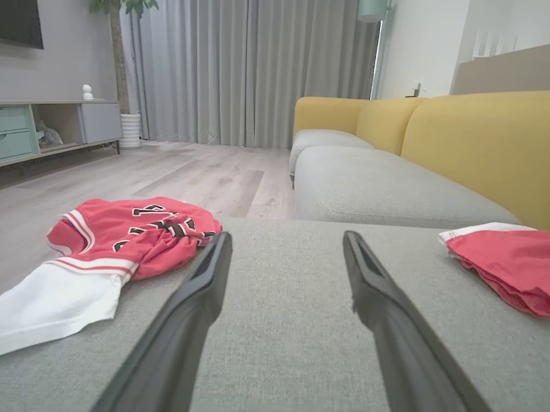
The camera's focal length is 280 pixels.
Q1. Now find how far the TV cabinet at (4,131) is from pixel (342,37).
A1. 342.9 cm

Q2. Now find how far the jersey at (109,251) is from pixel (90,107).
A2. 264.2 cm

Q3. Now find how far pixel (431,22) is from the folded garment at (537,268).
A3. 249.3 cm

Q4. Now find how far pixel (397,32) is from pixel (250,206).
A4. 251.4 cm

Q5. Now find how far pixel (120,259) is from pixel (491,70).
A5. 184.9 cm

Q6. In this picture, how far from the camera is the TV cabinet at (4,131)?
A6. 168.0 cm

